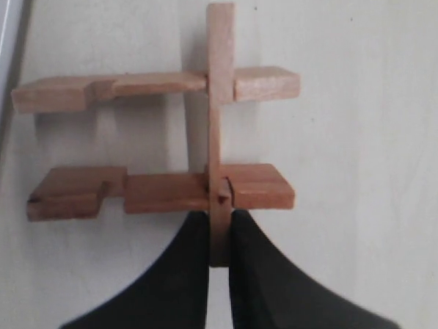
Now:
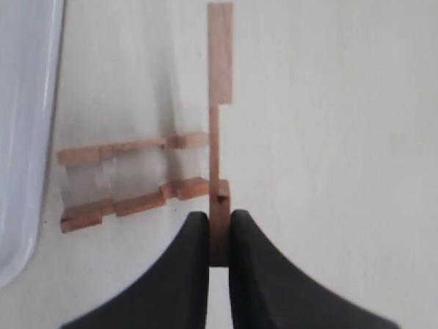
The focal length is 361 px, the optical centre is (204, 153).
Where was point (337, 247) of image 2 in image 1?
[413, 298]
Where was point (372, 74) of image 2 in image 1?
out of view
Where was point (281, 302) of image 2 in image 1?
on the gripper
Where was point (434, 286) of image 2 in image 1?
out of view
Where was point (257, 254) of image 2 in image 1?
on the gripper
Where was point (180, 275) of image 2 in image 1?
on the gripper
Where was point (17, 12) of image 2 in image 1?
out of view
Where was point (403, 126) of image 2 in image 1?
out of view
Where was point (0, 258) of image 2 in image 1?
out of view
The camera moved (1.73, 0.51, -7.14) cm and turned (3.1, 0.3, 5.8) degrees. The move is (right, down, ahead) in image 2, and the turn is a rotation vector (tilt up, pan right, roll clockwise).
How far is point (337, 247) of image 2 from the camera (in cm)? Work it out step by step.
Same point in image 1: (413, 298)
Lens distortion: small
Corrected for the turn = (413, 298) rotated by (-3.1, -0.3, -5.8) degrees = (430, 298)
Shift in x = 430 - 337 = 93 px
Pixels from centre = 430 - 204 = 226 px
Depth = (focal length * move right - pixels from centre * move ahead) / shift = (361 * 1.73 - 226 * (-7.14)) / 93 = (624.53 - (-1613.64)) / 93 = 2238.17 / 93 = 24.1 cm
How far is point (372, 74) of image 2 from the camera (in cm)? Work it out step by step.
Same point in image 1: out of view, so can't triangulate
Estimated depth ≈ 23.6 cm
